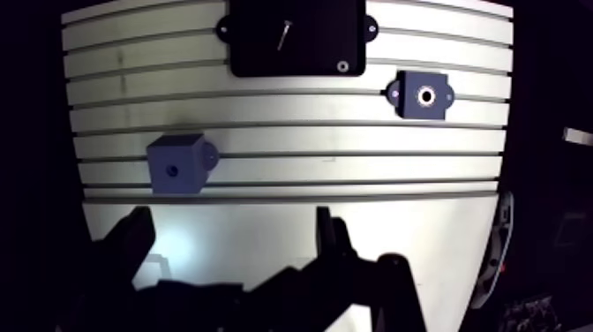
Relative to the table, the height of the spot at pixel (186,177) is 6.8 cm.
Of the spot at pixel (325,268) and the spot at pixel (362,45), the spot at pixel (362,45) is lower.
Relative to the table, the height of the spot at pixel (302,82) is 0.0 cm.
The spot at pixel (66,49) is 0.0 cm above the table.
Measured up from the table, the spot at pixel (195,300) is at 44.1 cm.
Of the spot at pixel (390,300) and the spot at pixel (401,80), the spot at pixel (390,300) is higher.
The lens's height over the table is 52.2 cm.
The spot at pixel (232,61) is 1.8 cm above the table.
